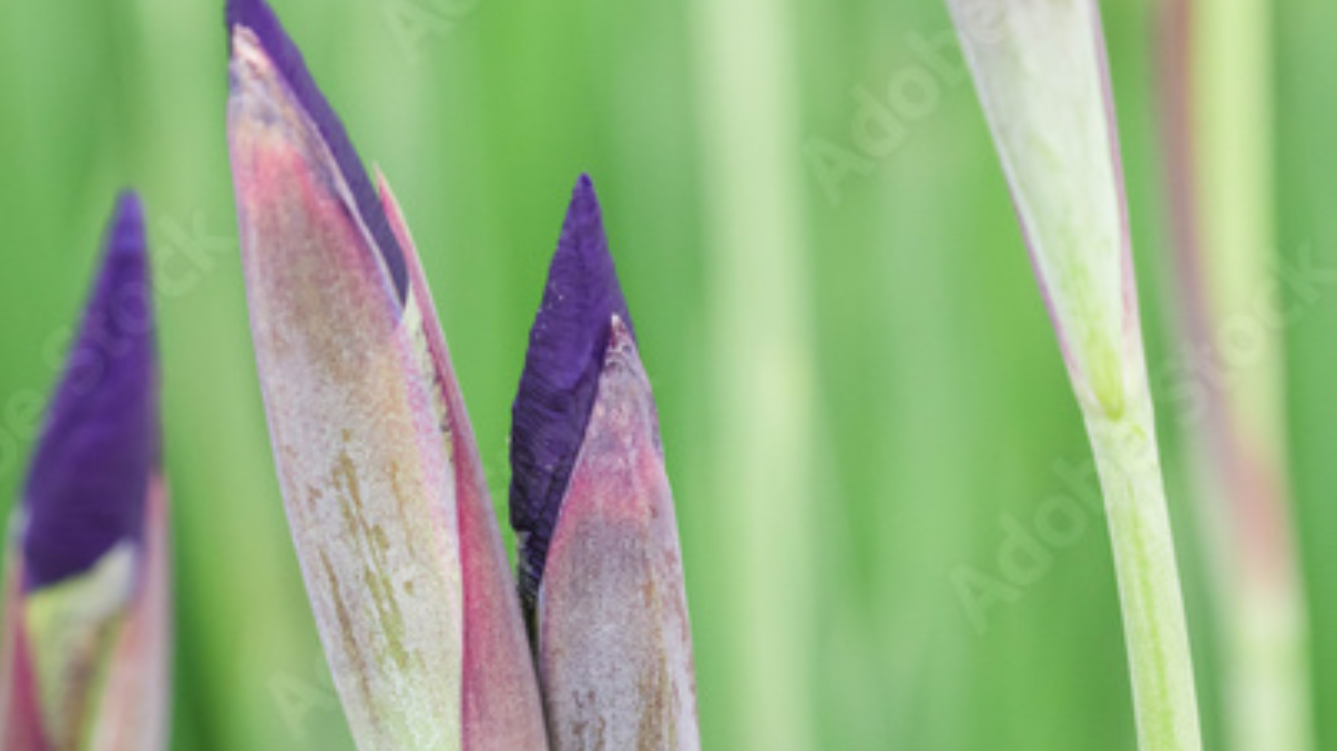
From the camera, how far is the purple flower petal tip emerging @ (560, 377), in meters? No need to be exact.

0.20 meters

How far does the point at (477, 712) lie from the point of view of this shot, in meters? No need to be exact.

0.21 meters

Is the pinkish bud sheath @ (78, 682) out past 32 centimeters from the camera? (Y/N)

N

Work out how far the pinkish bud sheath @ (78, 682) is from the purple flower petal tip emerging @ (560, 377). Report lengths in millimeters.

44 millimeters

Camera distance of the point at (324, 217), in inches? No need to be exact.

8 inches

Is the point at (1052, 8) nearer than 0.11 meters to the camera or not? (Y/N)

N

